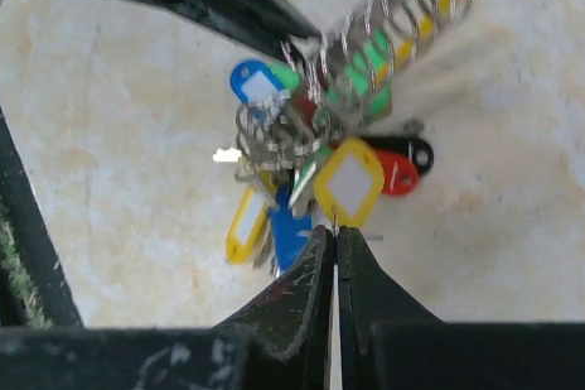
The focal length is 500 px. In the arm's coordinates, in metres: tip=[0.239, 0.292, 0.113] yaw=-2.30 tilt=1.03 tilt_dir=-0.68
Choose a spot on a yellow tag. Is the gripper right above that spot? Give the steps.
Yellow tag: pixel (247, 226)
Where the gripper would land: (359, 238)
Error right in the picture ≈ -0.053 m
Error up in the picture ≈ 0.006 m
Picture right, in the arm's axes = (cos(yaw), sin(yaw)) = (cos(-2.30), sin(-2.30)) = (-0.666, -0.746)
Picture up, in the arm's axes = (-sin(yaw), cos(yaw)) = (0.746, -0.666)
Move = error right * picture right + error up * picture up = -0.053 * (-0.666, -0.746) + 0.006 * (0.746, -0.666) = (0.040, 0.036) m
New position = tip + move = (0.239, 0.292) + (0.040, 0.036) = (0.279, 0.328) m
Length of the move = sqrt(0.040^2 + 0.036^2) = 0.054 m
Lined up (within 0.02 m)? 0.054 >= 0.02, so no
